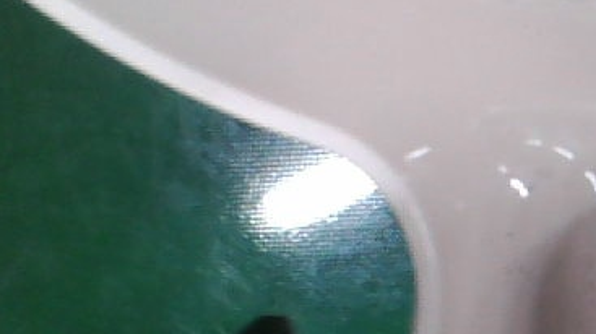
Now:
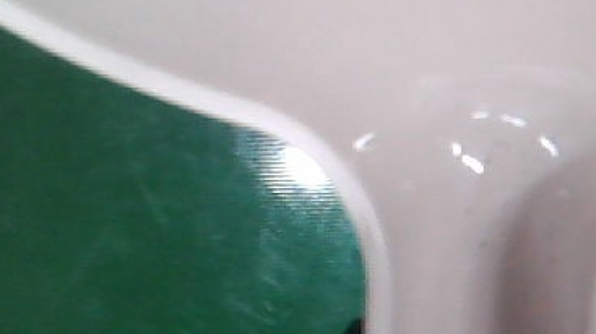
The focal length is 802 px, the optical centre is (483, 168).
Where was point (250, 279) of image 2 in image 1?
[198, 298]
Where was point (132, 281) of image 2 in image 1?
[59, 302]
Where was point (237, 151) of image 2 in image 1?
[183, 146]
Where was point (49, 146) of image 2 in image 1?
out of view
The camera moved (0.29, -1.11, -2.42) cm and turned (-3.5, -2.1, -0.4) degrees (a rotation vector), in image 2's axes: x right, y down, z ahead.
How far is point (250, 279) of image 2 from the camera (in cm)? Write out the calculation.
In image 1: (198, 298)
Lens distortion: small
With the camera's turn undone = (198, 298) rotated by (3.5, 2.1, 0.4) degrees = (232, 245)
Shift in y = 245 − 279 = -34 px
Pixels from centre = 245 − 168 = 77 px
Depth = (focal length × move down − pixels from centre × move ahead) / shift = (802 × (-1.11) − 77 × (-2.42)) / (-34) = (-890.22 − (-186.34)) / (-34) = -703.88 / (-34) = 20.7 cm
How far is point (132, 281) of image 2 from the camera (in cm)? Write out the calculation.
In image 1: (59, 302)
Lens distortion: too large to triangulate
Depth ≈ 21.0 cm
